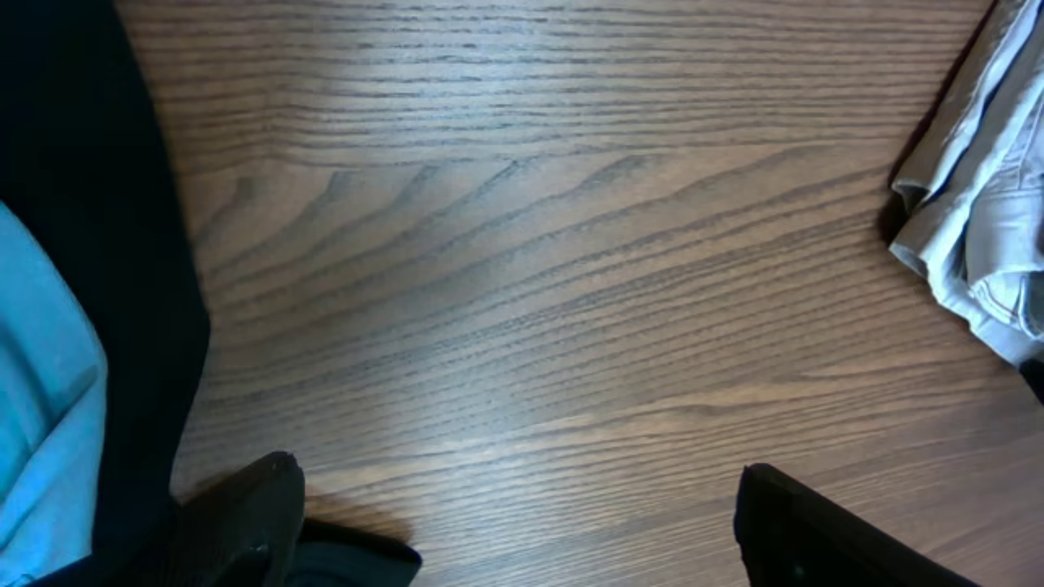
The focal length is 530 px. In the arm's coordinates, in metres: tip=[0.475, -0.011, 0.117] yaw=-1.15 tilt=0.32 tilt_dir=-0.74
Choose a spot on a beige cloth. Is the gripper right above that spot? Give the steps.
Beige cloth: pixel (969, 180)
Where the gripper would land: (429, 282)
Error right in the image ≈ 0.258 m
Error up in the image ≈ 0.036 m
Image right, in the arm's axes = (cos(yaw), sin(yaw)) = (cos(-1.15), sin(-1.15)) = (0.408, -0.913)
Image up, in the arm's axes = (-sin(yaw), cos(yaw)) = (0.913, 0.408)
Move = error right × image right + error up × image up = 0.258 × (0.408, -0.913) + 0.036 × (0.913, 0.408) = (0.138, -0.221) m
Goal = tip + move = (0.475, -0.011) + (0.138, -0.221) = (0.613, -0.232) m
Length of the move = √(0.138² + (-0.221)²) = 0.261 m
Lined up (within 0.02 m)? 0.261 ≥ 0.02, so no
